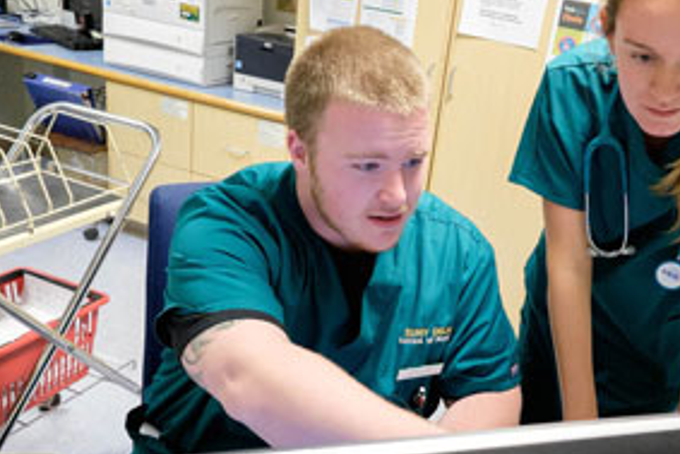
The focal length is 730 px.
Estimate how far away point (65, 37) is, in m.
3.68
